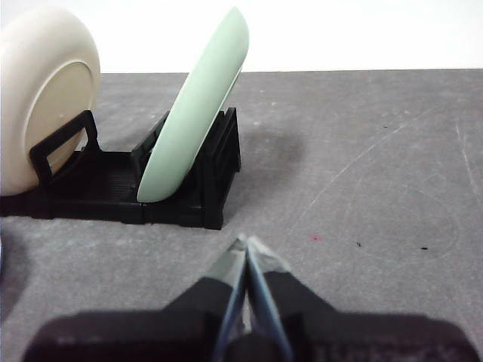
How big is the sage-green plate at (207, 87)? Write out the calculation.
Real size ≈ 17.0 cm
Edges: (148, 201), (242, 17)
Apparent size = √((242 - 148)² + (201 - 17)²) = 207 px
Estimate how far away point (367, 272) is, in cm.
27.2
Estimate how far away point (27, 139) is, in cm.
30.9
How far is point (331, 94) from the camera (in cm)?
60.7
